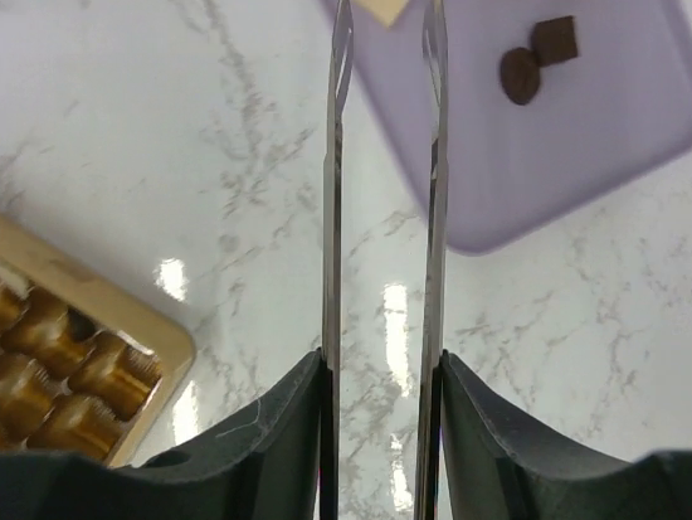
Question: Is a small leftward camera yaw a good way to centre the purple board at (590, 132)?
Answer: No.

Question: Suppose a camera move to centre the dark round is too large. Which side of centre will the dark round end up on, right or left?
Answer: Left.

